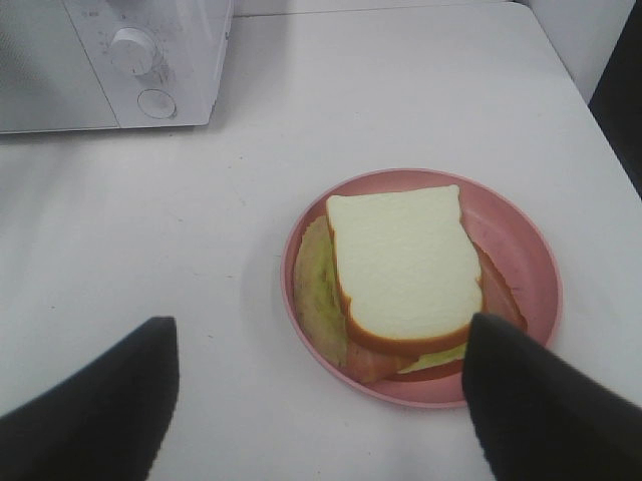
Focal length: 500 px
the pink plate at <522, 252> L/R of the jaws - right
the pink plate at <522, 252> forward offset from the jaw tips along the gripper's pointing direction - 26.9 centimeters
